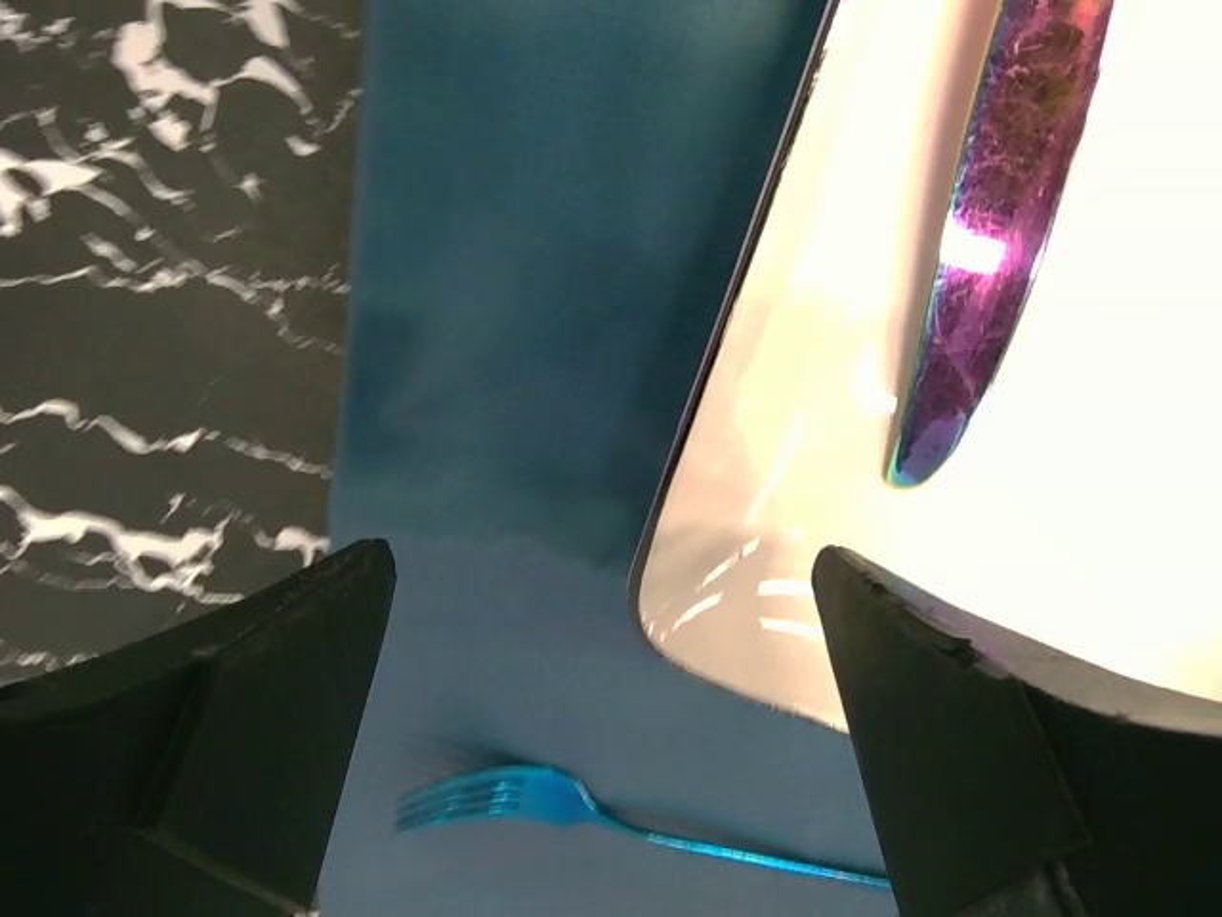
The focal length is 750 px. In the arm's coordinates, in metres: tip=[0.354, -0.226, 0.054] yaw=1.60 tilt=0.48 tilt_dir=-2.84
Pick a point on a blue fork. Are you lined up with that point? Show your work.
Blue fork: at (537, 793)
Where the gripper would land: (626, 486)
Error right in the image ~ -0.026 m
Error up in the image ~ -0.110 m
Image right, in the arm's axes = (cos(yaw), sin(yaw)) = (cos(1.60), sin(1.60)) = (-0.029, 1.000)
Image up, in the arm's axes = (-sin(yaw), cos(yaw)) = (-1.000, -0.029)
Move = error right * image right + error up * image up = -0.026 * (-0.029, 1.000) + (-0.110) * (-1.000, -0.029) = (0.111, -0.023) m
Goal = tip + move = (0.354, -0.226) + (0.111, -0.023) = (0.465, -0.249) m
Distance to move = sqrt(0.111**2 + (-0.023)**2) = 0.113 m
Lined up (within 0.02 m)? 0.113 >= 0.02, so no
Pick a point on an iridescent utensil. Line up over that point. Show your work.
Iridescent utensil: at (1045, 48)
Where the gripper would land: (626, 486)
Error right in the image ~ 0.069 m
Error up in the image ~ 0.093 m
Image right, in the arm's axes = (cos(yaw), sin(yaw)) = (cos(1.60), sin(1.60)) = (-0.029, 1.000)
Image up, in the arm's axes = (-sin(yaw), cos(yaw)) = (-1.000, -0.029)
Move = error right * image right + error up * image up = 0.069 * (-0.029, 1.000) + 0.093 * (-1.000, -0.029) = (-0.095, 0.066) m
Goal = tip + move = (0.354, -0.226) + (-0.095, 0.066) = (0.259, -0.160) m
Distance to move = sqrt((-0.095)**2 + 0.066**2) = 0.116 m
Already lined up (within 0.02 m)? 0.116 >= 0.02, so no
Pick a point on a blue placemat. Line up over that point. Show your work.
Blue placemat: at (566, 157)
Where the gripper would land: (626, 486)
Error right in the image ~ -0.014 m
Error up in the image ~ 0.075 m
Image right, in the arm's axes = (cos(yaw), sin(yaw)) = (cos(1.60), sin(1.60)) = (-0.029, 1.000)
Image up, in the arm's axes = (-sin(yaw), cos(yaw)) = (-1.000, -0.029)
Move = error right * image right + error up * image up = -0.014 * (-0.029, 1.000) + 0.075 * (-1.000, -0.029) = (-0.075, -0.016) m
Goal = tip + move = (0.354, -0.226) + (-0.075, -0.016) = (0.279, -0.242) m
Distance to move = sqrt((-0.075)**2 + (-0.016)**2) = 0.077 m
Already lined up (within 0.02 m)? 0.077 >= 0.02, so no
